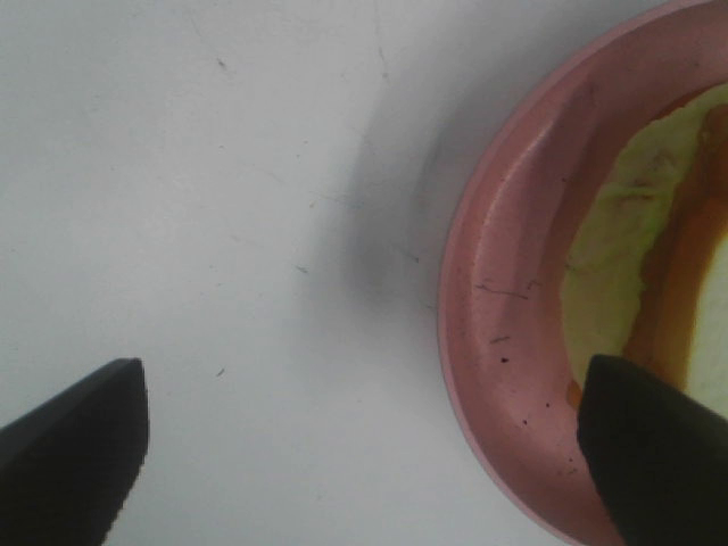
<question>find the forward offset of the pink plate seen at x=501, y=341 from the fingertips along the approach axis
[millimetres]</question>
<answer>99 millimetres from the fingertips.</answer>
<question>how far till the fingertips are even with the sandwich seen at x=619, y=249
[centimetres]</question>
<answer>8.4 centimetres more.</answer>
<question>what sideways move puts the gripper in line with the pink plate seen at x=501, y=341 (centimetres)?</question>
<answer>Probably 5.7 centimetres to the right.</answer>
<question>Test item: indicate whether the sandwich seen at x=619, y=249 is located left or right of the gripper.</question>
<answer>The sandwich seen at x=619, y=249? right.</answer>
